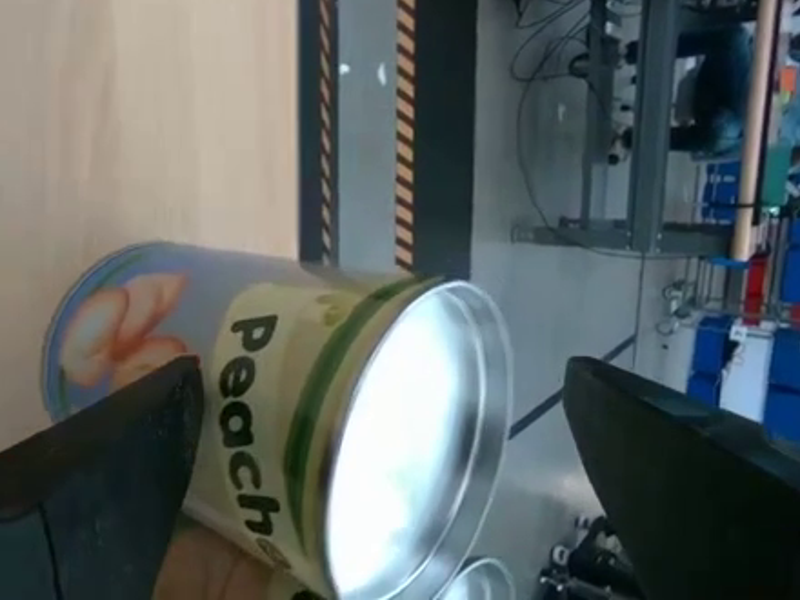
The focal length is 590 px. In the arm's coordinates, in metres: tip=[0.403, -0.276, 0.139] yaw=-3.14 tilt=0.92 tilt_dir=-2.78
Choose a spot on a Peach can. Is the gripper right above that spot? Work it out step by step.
Peach can: pixel (288, 428)
Going straight down, the gripper lands at: (394, 376)
Error right in the picture ≈ -0.020 m
Error up in the picture ≈ -0.006 m
Picture right, in the arm's axes = (cos(yaw), sin(yaw)) = (cos(-3.14), sin(-3.14)) = (-1.000, -0.002)
Picture up, in the arm's axes = (-sin(yaw), cos(yaw)) = (0.002, -1.000)
Move = error right × picture right + error up × picture up = -0.020 × (-1.000, -0.002) + (-0.006) × (0.002, -1.000) = (0.020, 0.006) m
New position = tip + move = (0.403, -0.276) + (0.020, 0.006) = (0.423, -0.270) m
Distance to move = √(0.020² + 0.006²) = 0.021 m
Lined up (within 0.02 m)? 0.021 ≥ 0.02, so no
